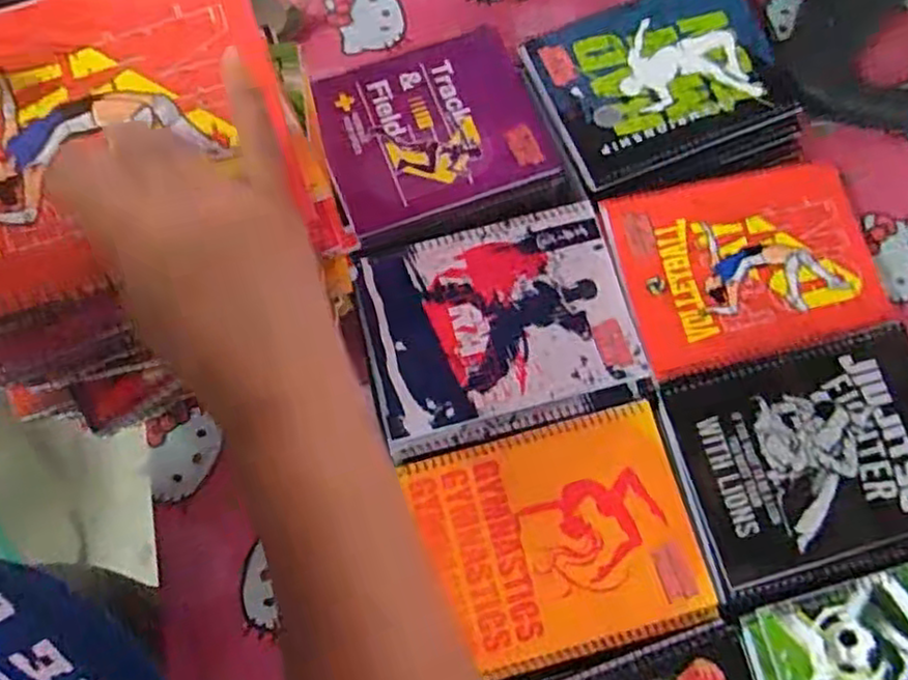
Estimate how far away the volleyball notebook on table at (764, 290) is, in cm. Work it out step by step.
Edges: (626, 296), (864, 236)
Real size ≈ 19.6 cm
Size in pixels = √((864 − 626)² + (296 − 236)²) = 245 px
Focal length ≈ 720 px
Distance = focal length × real size / size in pixels = 720 × 19.6 / 245 = 57.6 cm
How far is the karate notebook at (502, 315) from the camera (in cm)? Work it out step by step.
Edges: (369, 363), (623, 295)
Real size ≈ 20.4 cm
Size in pixels = √((623 − 369)² + (363 − 295)²) = 263 px
Distance = focal length × real size / size in pixels = 720 × 20.4 / 263 = 55.8 cm
